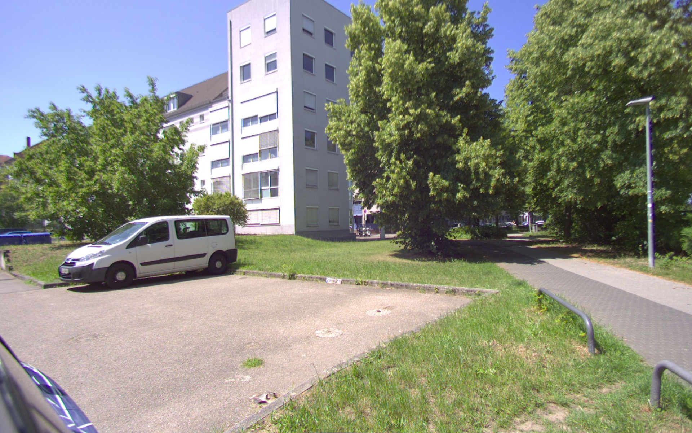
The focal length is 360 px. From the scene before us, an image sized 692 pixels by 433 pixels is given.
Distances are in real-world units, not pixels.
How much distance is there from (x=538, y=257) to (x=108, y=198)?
1913cm

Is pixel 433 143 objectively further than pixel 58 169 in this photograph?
No

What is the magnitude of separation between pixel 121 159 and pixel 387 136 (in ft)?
39.5

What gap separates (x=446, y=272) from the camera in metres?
9.46

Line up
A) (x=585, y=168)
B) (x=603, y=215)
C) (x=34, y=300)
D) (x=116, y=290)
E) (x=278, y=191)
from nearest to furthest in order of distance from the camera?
1. (x=34, y=300)
2. (x=116, y=290)
3. (x=585, y=168)
4. (x=603, y=215)
5. (x=278, y=191)

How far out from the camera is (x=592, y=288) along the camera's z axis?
7.29 meters

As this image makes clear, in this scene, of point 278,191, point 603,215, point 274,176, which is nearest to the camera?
point 603,215

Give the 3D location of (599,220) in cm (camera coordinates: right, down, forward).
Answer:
(1537, 32, 2132)

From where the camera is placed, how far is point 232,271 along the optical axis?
11937mm

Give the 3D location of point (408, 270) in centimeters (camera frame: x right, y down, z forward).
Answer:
(191, 150, 1009)

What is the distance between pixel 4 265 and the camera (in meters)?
14.2

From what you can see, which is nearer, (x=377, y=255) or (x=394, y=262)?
(x=394, y=262)

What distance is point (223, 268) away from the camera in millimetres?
12037

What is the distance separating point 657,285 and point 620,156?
6.34 m

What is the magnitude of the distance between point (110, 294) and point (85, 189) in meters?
10.7

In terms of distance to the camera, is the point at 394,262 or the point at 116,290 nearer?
the point at 116,290

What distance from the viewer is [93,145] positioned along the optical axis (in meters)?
18.6

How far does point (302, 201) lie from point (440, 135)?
17.0m

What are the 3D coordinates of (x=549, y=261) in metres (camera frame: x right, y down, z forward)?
(6.97, 1.50, 11.97)

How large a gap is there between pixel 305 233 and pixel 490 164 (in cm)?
1823

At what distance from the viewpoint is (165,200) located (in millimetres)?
16381

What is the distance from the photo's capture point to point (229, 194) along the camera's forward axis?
2726cm

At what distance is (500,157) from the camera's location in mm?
13068
